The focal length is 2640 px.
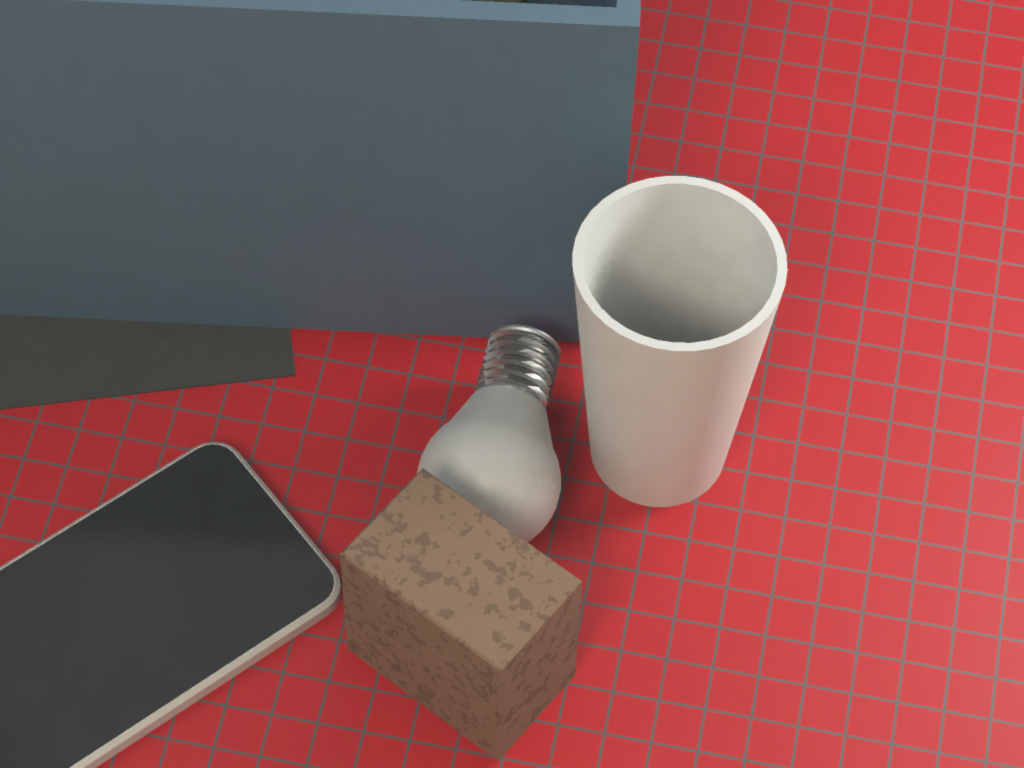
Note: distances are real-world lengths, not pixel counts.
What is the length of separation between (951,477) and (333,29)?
0.269 meters

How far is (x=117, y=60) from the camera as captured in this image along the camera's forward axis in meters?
0.808

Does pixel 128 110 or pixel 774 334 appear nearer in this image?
pixel 128 110

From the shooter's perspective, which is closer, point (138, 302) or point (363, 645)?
point (363, 645)

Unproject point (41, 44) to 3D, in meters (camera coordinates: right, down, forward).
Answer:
(-0.143, -0.103, 0.803)

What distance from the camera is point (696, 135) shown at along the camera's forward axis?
978 mm

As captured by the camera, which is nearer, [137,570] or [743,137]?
[137,570]

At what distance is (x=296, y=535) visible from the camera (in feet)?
2.868

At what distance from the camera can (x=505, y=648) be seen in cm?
78.9

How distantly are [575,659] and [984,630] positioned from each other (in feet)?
0.450

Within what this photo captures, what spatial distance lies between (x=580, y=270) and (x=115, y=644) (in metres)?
0.195

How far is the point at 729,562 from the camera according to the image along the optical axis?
880mm

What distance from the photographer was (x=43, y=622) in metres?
0.855

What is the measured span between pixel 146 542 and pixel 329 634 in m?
0.068

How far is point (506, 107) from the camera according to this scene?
0.818 meters

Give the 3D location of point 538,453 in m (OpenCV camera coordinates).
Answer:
(0.009, 0.023, 0.854)

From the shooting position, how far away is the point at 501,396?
869mm
